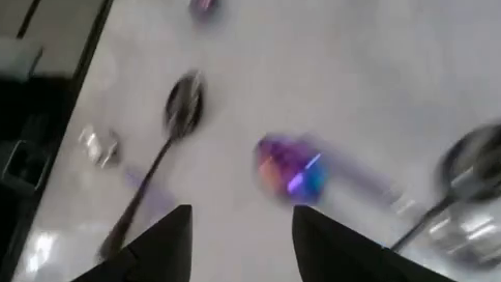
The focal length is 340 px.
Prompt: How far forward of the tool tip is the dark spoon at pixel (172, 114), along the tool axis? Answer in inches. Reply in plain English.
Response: Projected onto the approach axis, the distance from the fingertips to the dark spoon at pixel (172, 114) comes to 9.4 in.

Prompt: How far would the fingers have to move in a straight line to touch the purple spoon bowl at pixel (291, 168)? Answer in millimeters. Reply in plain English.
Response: The straight-line distance between the gripper tips and the purple spoon bowl at pixel (291, 168) is 175 mm.

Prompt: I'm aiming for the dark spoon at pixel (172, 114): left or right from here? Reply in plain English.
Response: From the hand's current position, the dark spoon at pixel (172, 114) is to the left.

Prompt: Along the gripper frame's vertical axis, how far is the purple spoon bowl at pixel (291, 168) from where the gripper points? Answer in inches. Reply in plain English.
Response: For the arm to point straight at the purple spoon bowl at pixel (291, 168), its up/down shift in gripper coordinates is 1.8 in down.

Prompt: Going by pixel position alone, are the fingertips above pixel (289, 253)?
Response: Yes.

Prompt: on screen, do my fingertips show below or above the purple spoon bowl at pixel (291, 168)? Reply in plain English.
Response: The fingertips appear below the purple spoon bowl at pixel (291, 168) in the camera image.

